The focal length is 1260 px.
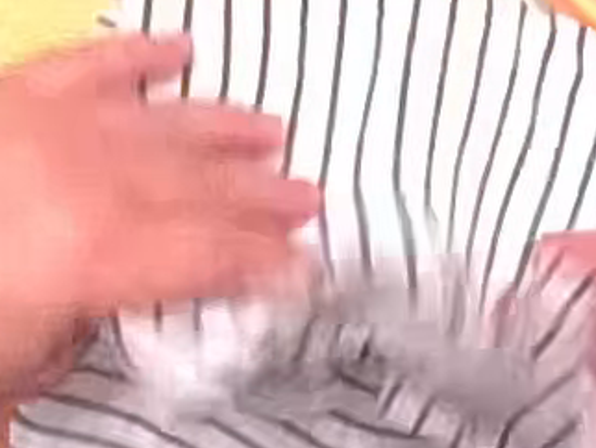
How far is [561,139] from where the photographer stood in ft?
1.295

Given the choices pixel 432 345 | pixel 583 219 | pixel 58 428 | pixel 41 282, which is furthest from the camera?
pixel 58 428

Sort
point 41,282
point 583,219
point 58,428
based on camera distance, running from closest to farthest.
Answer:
point 41,282 < point 583,219 < point 58,428

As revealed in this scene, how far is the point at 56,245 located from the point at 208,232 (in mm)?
40

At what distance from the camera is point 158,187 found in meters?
0.317

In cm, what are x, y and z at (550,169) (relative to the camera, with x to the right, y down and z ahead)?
(8.0, -1.7, 39.6)

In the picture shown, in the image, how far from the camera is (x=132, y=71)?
0.357 meters

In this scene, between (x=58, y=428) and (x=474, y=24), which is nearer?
(x=474, y=24)

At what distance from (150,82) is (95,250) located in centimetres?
7.9

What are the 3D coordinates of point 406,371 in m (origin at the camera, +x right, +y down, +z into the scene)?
(0.031, 0.042, 0.354)

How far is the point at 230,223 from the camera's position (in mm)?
325

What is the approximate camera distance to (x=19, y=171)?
0.304 meters

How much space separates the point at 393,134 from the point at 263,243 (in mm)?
70

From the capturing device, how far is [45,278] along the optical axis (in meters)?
0.296

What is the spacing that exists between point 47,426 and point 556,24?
0.220 metres

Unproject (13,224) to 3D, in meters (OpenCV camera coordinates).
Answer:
(-0.065, 0.000, 0.299)

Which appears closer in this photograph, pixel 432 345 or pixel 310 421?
pixel 432 345

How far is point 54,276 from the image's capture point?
0.296 m

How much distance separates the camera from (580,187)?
1.287 feet

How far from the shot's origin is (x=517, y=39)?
0.402 m

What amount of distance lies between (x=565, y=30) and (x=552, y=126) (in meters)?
0.036
